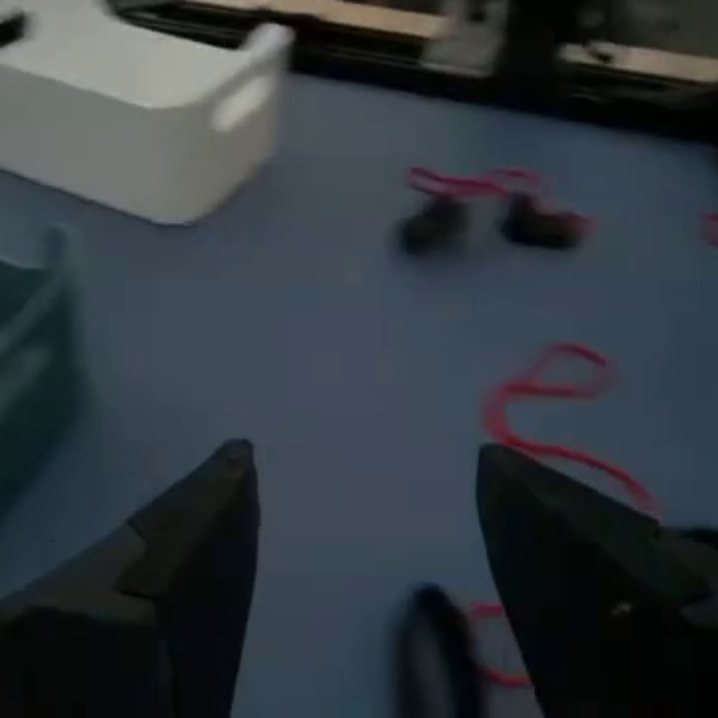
> Would a small pan to the right move the white basket @ (122, 112) closer to the edge of the picture?
Yes
> Swinging the camera right or left: which one points it more at the white basket @ (122, 112)?
Left
